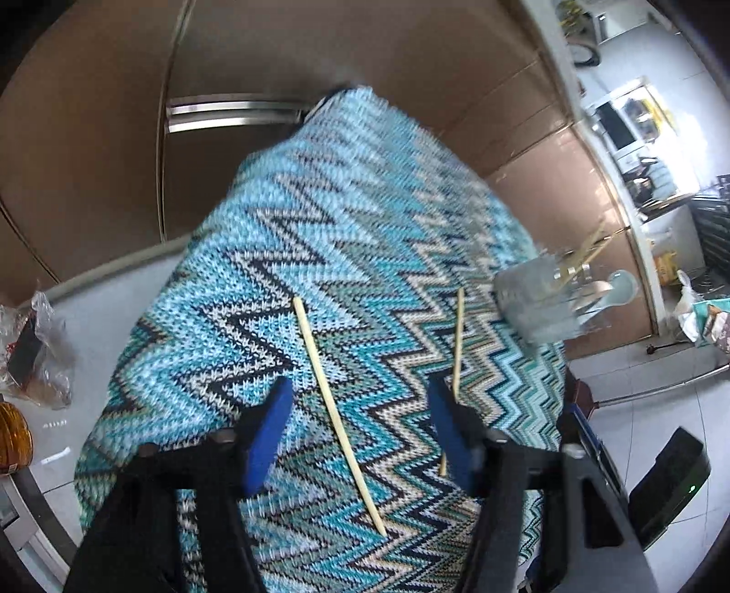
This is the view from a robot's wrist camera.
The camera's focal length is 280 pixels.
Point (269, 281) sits 18.4 cm from the camera.
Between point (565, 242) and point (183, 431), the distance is 123.5 cm.
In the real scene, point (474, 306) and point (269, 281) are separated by 23.2 cm, point to point.
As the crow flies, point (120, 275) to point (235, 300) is 53.8 cm.
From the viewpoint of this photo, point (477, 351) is 28.9 cm away.
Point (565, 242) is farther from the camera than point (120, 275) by 43.3 cm.
